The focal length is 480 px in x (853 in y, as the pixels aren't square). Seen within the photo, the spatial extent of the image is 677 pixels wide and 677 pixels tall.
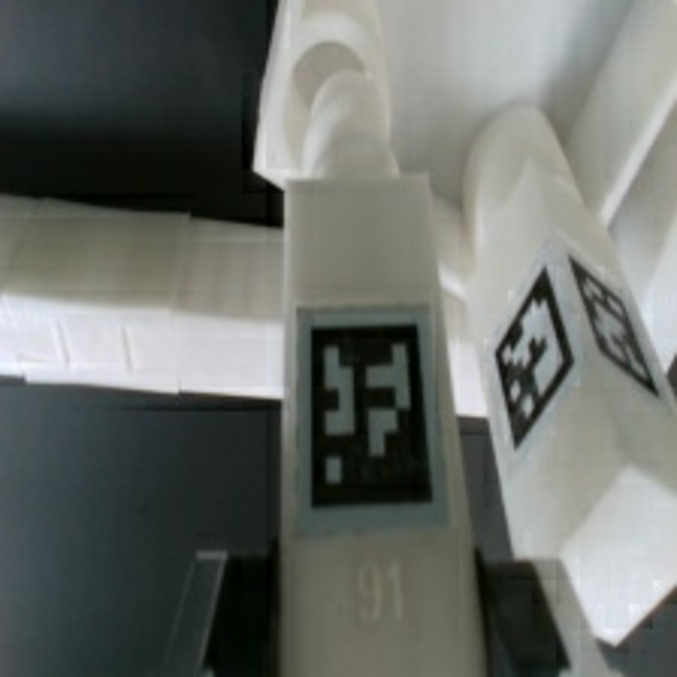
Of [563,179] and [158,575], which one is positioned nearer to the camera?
[563,179]

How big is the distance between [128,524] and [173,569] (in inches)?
1.15

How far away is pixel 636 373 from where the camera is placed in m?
0.11

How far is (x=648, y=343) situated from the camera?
0.12 meters

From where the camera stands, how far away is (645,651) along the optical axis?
0.31 metres

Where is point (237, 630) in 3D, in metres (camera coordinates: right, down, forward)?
(-0.016, 0.025, 0.072)

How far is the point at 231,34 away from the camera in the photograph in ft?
0.49

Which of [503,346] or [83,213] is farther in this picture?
[83,213]

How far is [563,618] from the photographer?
69 mm

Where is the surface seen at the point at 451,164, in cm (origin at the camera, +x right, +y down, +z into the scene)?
(3.8, -3.3, 16.5)

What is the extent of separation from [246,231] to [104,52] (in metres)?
0.05

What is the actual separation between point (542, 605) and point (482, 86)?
109 millimetres

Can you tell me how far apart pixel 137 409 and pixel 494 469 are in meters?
0.17

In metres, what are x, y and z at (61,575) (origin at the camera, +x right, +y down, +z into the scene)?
(-0.152, 0.074, 0.258)

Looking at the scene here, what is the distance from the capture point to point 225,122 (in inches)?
6.30

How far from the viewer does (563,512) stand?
10.3 cm

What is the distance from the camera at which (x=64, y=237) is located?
161mm

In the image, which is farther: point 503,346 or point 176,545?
point 176,545

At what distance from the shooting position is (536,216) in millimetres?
130

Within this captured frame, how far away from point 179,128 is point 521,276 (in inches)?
4.39

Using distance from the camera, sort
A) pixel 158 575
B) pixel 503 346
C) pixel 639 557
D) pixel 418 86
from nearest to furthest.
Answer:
1. pixel 639 557
2. pixel 503 346
3. pixel 418 86
4. pixel 158 575

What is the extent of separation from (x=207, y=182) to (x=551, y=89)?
0.12 metres

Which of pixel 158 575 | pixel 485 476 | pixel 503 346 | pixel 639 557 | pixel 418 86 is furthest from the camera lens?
pixel 158 575
